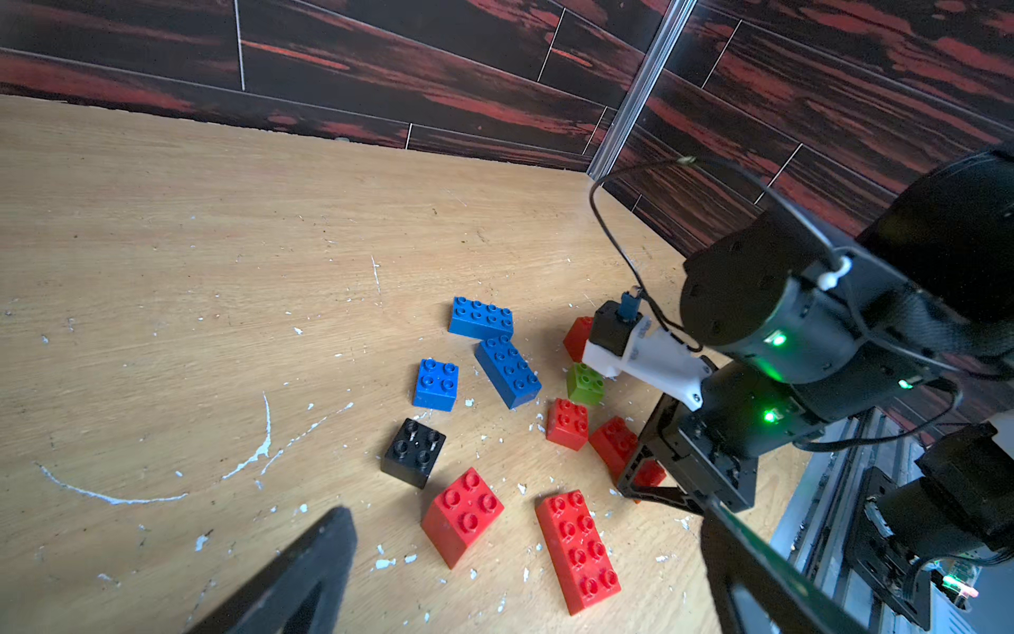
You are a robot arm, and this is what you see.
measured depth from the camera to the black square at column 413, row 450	237mm
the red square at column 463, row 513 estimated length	47mm
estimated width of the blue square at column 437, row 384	32mm
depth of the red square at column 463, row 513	206mm
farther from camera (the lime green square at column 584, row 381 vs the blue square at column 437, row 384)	the lime green square
